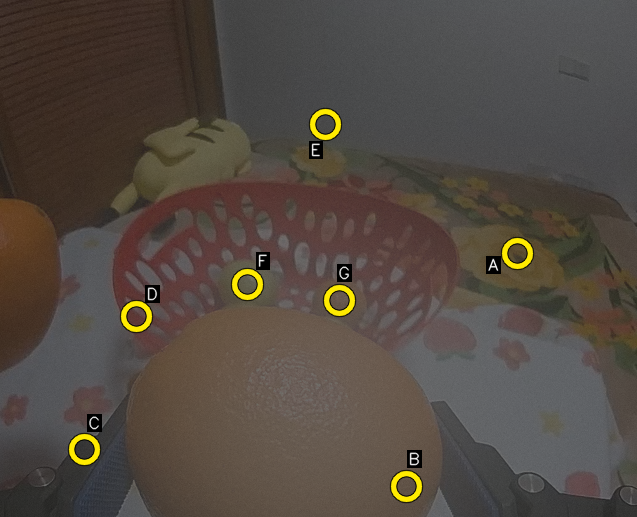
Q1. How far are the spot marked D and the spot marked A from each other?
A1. Best guess: 36.5 inches.

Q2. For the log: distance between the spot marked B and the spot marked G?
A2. My estimate is 9.6 inches.

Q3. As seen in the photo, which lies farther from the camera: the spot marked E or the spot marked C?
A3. The spot marked E is deeper.

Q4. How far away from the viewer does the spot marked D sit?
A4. About 9.3 inches from the camera.

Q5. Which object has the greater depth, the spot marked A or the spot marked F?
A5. It's the spot marked A.

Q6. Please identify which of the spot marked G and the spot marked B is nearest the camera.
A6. The spot marked B is closer.

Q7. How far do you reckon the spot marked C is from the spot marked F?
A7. approx 9.8 inches

